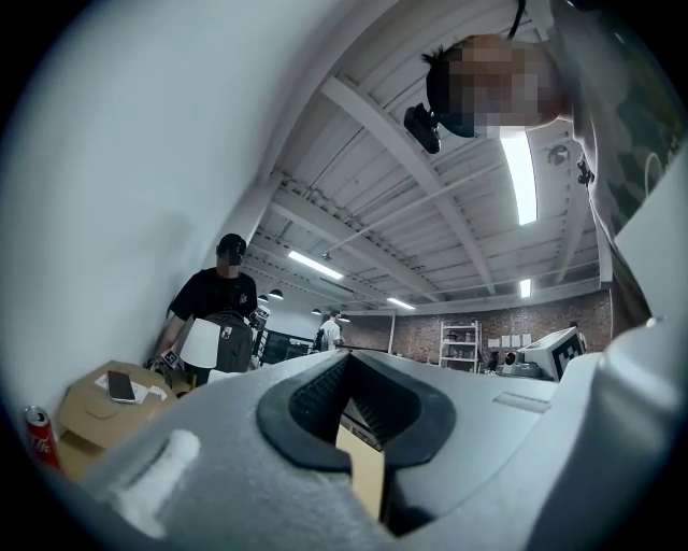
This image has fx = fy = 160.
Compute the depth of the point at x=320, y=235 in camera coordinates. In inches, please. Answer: 99.9 in
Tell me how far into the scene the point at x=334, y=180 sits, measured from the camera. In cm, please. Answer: 196.1 cm
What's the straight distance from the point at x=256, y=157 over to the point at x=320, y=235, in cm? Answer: 150.6 cm
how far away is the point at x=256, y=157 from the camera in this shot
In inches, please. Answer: 44.8 in
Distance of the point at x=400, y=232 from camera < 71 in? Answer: No
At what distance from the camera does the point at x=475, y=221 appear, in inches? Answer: 77.5 in
